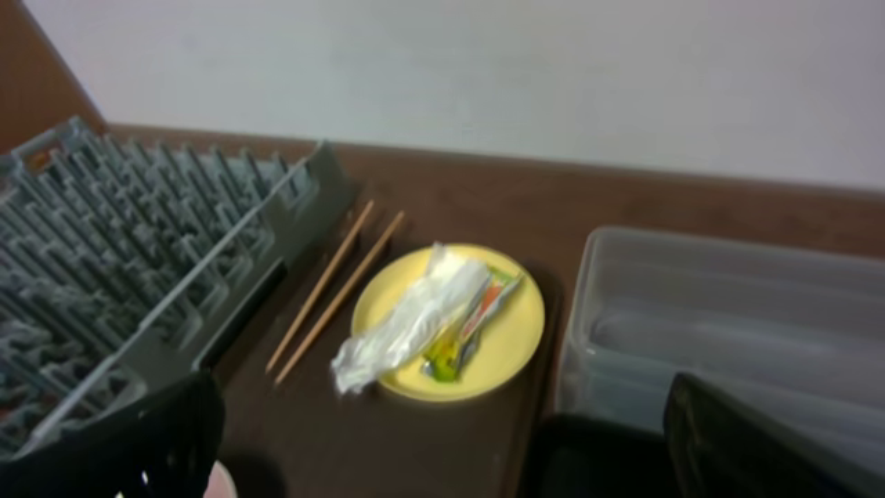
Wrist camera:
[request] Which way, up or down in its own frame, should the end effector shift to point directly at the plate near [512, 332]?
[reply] down
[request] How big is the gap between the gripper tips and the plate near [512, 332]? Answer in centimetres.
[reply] 34.4
